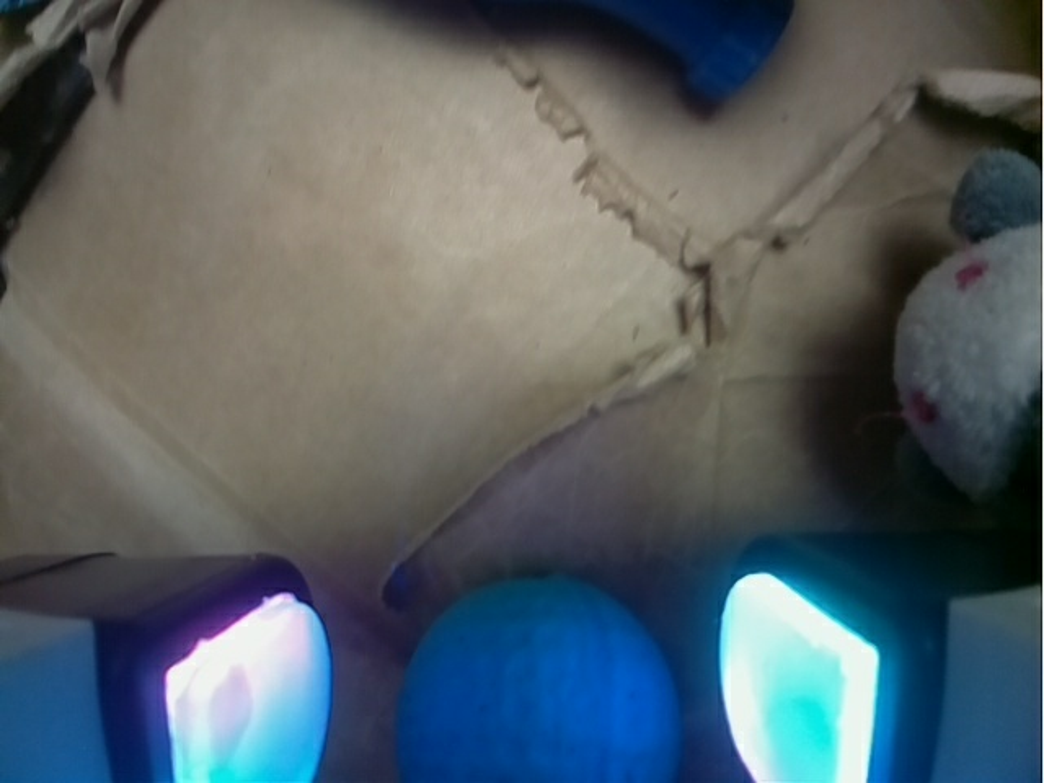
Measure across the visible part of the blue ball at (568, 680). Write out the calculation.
Real size: about 3.7 cm
Opposite edges: (405, 680), (671, 680)
Size in pixels = 671 - 405 = 266 px
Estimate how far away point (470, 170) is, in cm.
8.8
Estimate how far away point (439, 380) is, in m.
0.09
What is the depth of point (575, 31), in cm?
8.3
